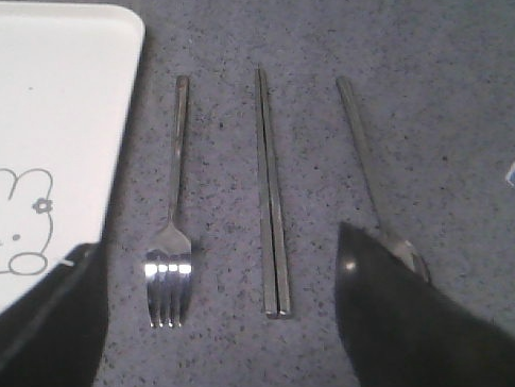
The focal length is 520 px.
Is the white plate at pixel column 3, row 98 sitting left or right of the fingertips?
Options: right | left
left
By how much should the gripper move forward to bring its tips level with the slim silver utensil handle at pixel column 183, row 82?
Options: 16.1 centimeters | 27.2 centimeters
27.2 centimeters
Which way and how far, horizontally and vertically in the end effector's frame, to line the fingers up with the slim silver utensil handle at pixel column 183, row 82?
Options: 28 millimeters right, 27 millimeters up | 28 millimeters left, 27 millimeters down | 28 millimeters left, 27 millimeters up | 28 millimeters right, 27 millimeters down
28 millimeters left, 27 millimeters down
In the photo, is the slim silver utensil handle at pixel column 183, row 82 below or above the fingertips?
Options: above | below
above
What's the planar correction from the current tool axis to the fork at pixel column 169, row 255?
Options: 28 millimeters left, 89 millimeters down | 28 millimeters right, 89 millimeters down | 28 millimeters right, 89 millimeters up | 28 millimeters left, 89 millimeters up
28 millimeters left, 89 millimeters down
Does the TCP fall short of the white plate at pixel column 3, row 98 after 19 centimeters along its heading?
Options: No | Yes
Yes
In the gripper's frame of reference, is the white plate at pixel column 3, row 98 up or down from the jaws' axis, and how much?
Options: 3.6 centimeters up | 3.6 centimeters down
3.6 centimeters down
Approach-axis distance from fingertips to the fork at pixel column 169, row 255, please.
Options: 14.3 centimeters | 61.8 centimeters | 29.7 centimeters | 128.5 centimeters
14.3 centimeters
